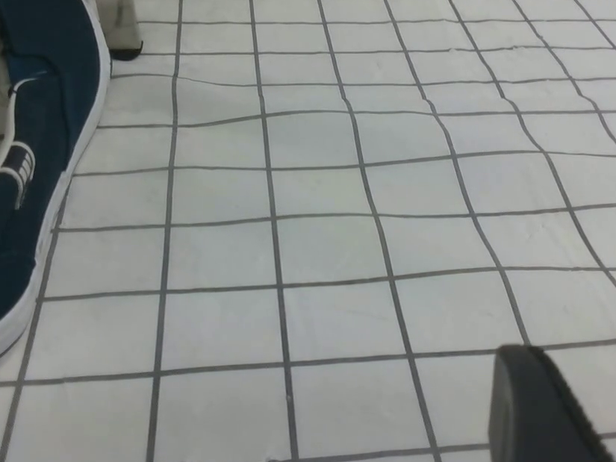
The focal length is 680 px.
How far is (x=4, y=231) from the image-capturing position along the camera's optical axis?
10.31 inches

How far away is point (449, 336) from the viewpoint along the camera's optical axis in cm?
28.4

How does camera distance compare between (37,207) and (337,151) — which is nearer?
(37,207)

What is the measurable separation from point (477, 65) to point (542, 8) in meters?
0.114

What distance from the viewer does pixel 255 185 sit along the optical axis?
0.357m

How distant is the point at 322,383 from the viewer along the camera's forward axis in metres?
0.265

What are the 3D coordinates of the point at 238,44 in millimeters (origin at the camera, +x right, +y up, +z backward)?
(-48, 131, -477)

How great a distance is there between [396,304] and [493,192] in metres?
0.099

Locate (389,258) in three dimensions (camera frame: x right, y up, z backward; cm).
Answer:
(3.8, -1.3, -31.7)

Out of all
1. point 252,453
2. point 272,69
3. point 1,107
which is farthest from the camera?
point 272,69

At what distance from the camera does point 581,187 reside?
1.189ft

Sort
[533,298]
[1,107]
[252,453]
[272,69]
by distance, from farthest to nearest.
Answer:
[272,69] → [1,107] → [533,298] → [252,453]

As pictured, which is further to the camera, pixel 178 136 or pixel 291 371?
pixel 178 136

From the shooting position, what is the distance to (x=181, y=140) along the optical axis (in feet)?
1.275

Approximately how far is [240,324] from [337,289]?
46mm

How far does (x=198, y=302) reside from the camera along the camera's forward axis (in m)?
0.296

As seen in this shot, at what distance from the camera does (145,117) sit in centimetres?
40.6

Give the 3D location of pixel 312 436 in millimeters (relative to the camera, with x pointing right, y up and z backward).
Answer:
(2, -75, -248)

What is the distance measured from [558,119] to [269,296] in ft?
0.738

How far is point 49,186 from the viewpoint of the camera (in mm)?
300

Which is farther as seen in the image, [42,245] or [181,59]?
[181,59]

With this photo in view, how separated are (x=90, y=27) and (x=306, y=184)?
138 millimetres

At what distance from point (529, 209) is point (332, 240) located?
0.106 m
